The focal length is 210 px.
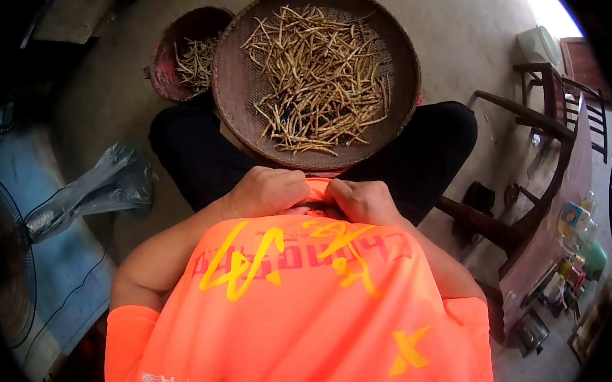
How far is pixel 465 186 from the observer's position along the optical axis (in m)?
0.81

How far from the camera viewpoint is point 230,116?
0.45 meters

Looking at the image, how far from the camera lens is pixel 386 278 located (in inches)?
6.79

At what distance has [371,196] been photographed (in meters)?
0.28

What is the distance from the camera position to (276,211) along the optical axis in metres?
0.27

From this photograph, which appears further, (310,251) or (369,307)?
(310,251)

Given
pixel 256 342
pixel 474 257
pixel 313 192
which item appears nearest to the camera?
pixel 256 342

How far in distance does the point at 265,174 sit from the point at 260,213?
0.05m

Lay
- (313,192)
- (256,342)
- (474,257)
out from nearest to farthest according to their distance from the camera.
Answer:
(256,342) < (313,192) < (474,257)

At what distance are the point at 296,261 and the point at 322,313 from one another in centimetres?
5.9

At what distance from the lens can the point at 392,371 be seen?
10.4cm

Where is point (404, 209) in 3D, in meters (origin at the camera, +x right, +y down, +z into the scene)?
(0.193, 0.035, 0.383)

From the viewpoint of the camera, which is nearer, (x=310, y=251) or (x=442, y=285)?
(x=310, y=251)

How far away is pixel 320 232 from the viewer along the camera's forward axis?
0.23m

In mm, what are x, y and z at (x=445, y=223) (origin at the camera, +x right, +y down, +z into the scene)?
(690, 153, 879)

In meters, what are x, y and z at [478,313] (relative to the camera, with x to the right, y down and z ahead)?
(0.250, 0.170, 0.190)

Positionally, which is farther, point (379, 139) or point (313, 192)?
point (379, 139)

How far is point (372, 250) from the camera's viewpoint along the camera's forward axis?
20.2cm

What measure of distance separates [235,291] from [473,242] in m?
1.14

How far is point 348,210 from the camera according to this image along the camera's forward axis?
0.28 m

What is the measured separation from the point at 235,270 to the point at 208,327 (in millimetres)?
59

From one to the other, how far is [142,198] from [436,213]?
1417 mm

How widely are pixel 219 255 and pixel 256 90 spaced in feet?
1.40
